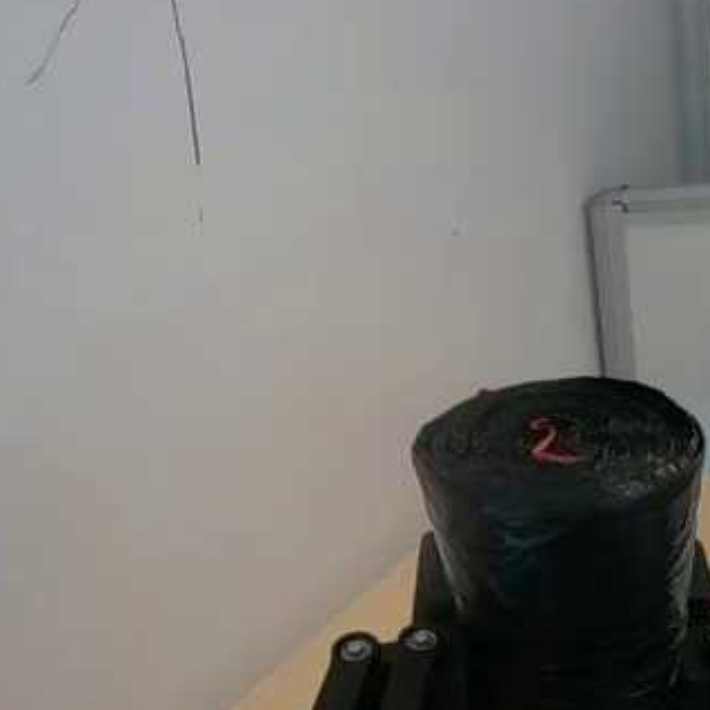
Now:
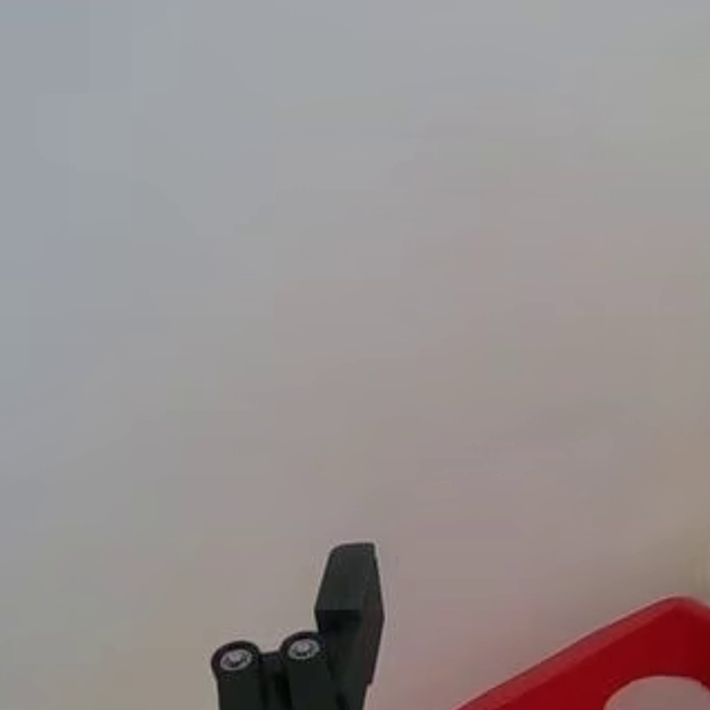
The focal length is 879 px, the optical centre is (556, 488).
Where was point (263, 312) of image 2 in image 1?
out of view
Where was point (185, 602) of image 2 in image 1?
out of view
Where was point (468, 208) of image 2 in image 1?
out of view
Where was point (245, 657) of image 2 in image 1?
on the gripper
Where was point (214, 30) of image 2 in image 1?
out of view
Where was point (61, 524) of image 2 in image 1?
out of view
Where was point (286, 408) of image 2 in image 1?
out of view
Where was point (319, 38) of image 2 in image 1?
out of view
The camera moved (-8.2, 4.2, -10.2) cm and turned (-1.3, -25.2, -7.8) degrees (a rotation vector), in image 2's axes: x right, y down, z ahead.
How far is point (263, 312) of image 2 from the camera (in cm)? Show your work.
Match in image 1: out of view, so can't triangulate
Depth ~ 37.8 cm
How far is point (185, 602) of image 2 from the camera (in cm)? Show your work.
Match in image 1: out of view, so can't triangulate
Depth ~ 38.3 cm
